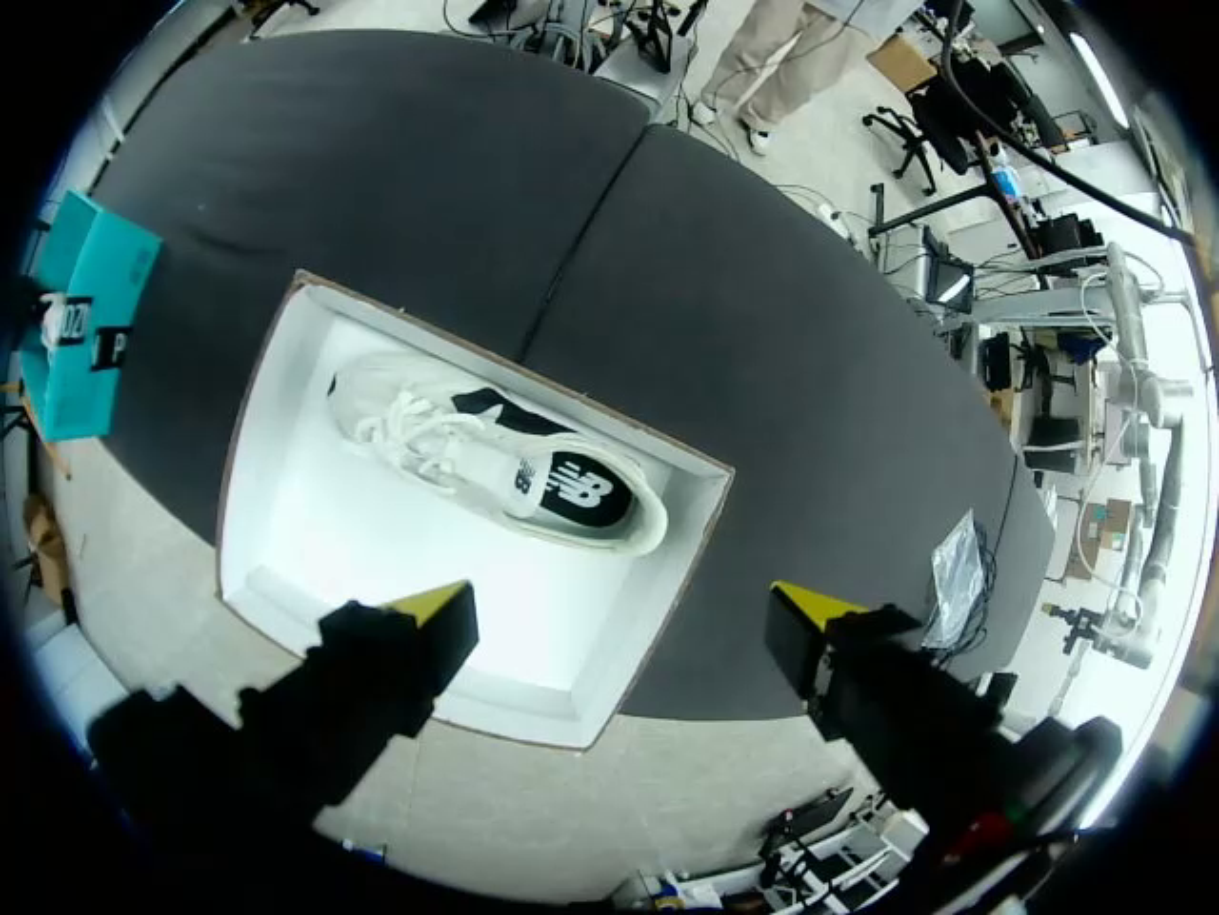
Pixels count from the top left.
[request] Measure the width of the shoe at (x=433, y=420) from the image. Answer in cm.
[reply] 8.3 cm
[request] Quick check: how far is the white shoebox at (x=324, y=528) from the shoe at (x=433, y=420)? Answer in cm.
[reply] 19.0 cm
